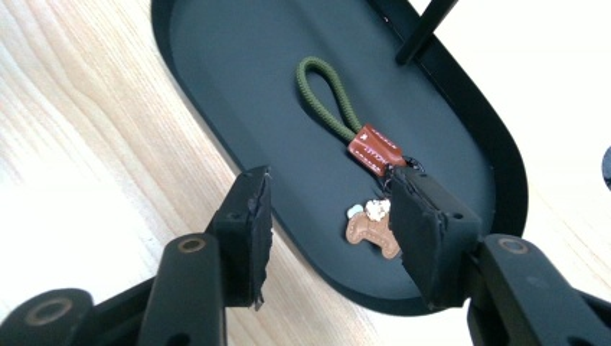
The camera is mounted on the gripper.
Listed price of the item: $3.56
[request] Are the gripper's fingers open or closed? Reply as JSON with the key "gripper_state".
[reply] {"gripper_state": "open"}
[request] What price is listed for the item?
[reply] The listed price is $3.56.
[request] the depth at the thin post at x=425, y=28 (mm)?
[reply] From the lens, the thin post at x=425, y=28 is about 196 millimetres away.
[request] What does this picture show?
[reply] A black two-fingered gripper is positioned over a dark oval tray holding a keychain with a green cord loop, on a light wooden surface.
